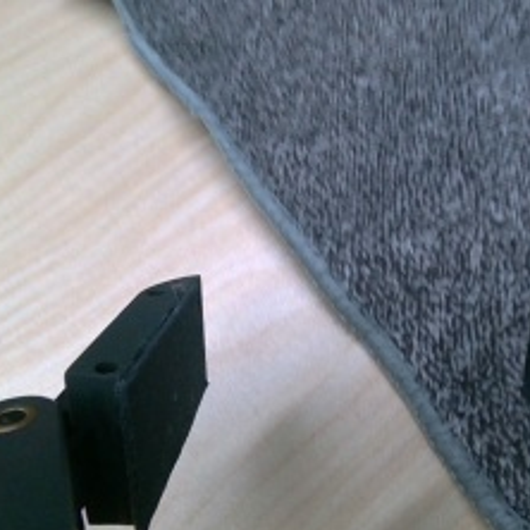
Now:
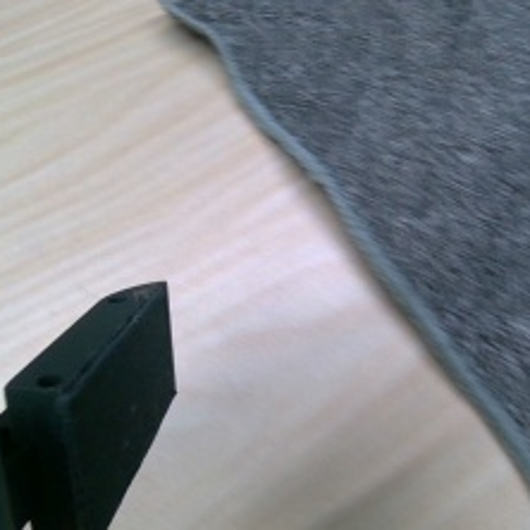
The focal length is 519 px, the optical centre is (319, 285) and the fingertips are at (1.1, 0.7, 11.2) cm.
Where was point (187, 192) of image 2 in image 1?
[96, 210]
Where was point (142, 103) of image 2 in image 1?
[48, 120]
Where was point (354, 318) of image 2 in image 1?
[282, 333]
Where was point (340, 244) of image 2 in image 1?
[265, 248]
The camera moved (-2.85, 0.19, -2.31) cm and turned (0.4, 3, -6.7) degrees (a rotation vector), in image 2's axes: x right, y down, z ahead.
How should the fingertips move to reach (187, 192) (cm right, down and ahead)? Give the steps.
Match in image 1: (96, 210)
Lens distortion: small
With the camera's turn undone = (96, 210) rotated by (-0.4, -3, 6.7) degrees = (74, 184)
Parallax in x = 74 − 187 = -113 px
Pixels from centre = 74 − 319 = -245 px
Depth = (focal length × move right − pixels from centre × move ahead) / parallax = (519 × (-2.85) − (-245) × (-2.31)) / (-113) = (-1479.15 − 565.95) / (-113) = -2045.1 / (-113) = 18.1 cm
Right of the camera = (x − centre x) × depth / focal length = (187 − 319) × 18.1 / 519 = -4.6 cm
Down from the camera = (y − centre y) × depth / focal length = (192 − 285) × 18.1 / 519 = -3.2 cm
From the fingertips = (right, down, depth) − fingertips = (-4.6, -3.2, 18.1) − (1.1, 0.7, 11.2) = (-5.7, -3.9, 6.9) cm
Is that point where the fingertips would close? no
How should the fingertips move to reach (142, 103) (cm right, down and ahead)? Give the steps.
Match in image 1: (48, 120)
Lens distortion: small
With the camera's turn undone = (48, 120) rotated by (-0.4, -3, 6.7) degrees = (35, 86)
Parallax in x = 35 − 142 = -107 px
Pixels from centre = 35 − 319 = -284 px
Depth = (focal length × move right − pixels from centre × move ahead) / parallax = (519 × (-2.85) − (-284) × (-2.31)) / (-107) = (-1479.15 − 656.04) / (-107) = -2135.19 / (-107) = 20.0 cm
Right of the camera = (x − centre x) × depth / focal length = (142 − 319) × 20.0 / 519 = -6.8 cm
Down from the camera = (y − centre y) × depth / focal length = (103 − 285) × 20.0 / 519 = -7.0 cm
From the fingertips = (right, down, depth) − fingertips = (-6.8, -7.0, 20.0) − (1.1, 0.7, 11.2) = (-7.9, -7.7, 8.8) cm
Is that point where the fingertips would close? no
